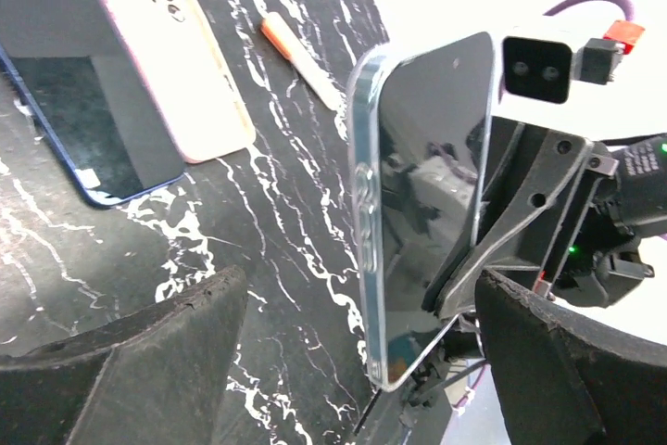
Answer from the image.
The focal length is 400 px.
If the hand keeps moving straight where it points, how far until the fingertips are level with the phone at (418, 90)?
0.027 metres
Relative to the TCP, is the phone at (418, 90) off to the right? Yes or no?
yes
